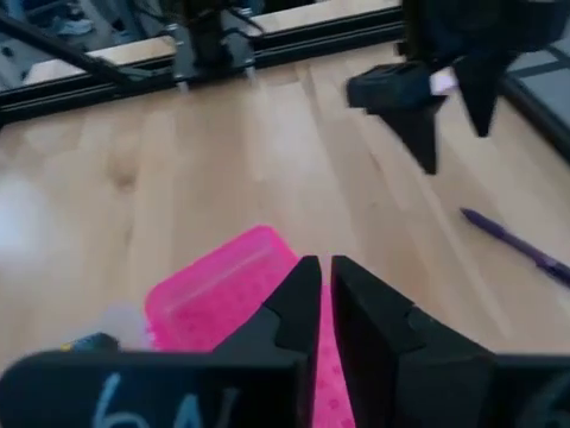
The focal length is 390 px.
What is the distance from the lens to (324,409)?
0.28 metres

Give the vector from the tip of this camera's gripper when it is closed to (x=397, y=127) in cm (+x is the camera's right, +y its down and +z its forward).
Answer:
(8.0, -8.8, 20.0)

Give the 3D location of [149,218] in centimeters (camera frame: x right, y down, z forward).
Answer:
(-15.4, 0.5, 43.5)

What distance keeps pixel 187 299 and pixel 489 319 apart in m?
0.27

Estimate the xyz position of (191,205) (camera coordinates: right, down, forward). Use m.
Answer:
(-0.107, -0.010, 0.440)

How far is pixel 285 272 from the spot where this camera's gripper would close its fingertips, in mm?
258

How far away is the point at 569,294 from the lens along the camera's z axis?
317mm

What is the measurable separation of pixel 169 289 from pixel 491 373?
361mm

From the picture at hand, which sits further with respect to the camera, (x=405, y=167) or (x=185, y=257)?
(x=405, y=167)

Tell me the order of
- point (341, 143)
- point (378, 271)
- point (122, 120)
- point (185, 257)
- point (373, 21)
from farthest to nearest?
point (373, 21) → point (122, 120) → point (341, 143) → point (185, 257) → point (378, 271)

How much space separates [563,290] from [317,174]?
259 millimetres

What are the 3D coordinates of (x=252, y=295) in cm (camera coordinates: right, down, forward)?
(-3.0, 7.5, 35.4)

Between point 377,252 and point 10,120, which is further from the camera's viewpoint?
point 10,120

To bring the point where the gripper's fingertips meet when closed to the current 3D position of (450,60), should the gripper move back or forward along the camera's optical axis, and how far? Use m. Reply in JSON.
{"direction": "forward", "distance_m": 0.172}

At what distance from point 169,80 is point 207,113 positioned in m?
0.11

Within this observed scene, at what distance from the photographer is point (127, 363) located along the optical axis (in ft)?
0.11

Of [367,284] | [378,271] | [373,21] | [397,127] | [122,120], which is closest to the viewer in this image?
[367,284]

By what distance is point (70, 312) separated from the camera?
36.9cm

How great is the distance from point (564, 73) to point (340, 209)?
197.2 cm

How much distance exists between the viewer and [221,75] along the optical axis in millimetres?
593

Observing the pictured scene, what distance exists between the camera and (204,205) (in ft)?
1.44

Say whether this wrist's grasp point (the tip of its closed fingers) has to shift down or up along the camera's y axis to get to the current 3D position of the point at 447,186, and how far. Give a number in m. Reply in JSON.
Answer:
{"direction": "up", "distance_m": 0.048}

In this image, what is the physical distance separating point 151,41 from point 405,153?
55.0 cm

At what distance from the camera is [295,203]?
1.382ft

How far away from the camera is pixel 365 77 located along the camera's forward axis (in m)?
0.27

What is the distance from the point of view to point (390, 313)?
7.3cm
